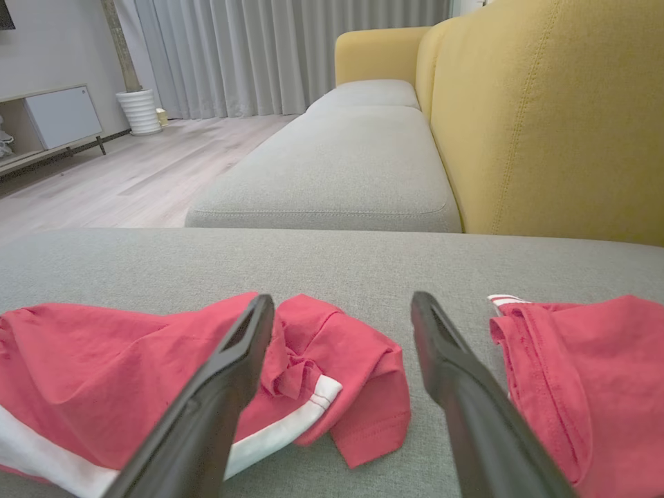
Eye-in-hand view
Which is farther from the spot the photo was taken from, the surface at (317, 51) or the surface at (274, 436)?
The surface at (317, 51)

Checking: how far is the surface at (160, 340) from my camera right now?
About 0.212 meters

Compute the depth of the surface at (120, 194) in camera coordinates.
About 1.862 meters

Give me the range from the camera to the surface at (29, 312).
About 0.257 meters

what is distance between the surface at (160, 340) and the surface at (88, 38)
About 3.788 meters

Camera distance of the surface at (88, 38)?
About 2.920 meters

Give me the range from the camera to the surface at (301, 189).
About 0.688 meters

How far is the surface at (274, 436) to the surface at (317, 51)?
About 3.889 meters

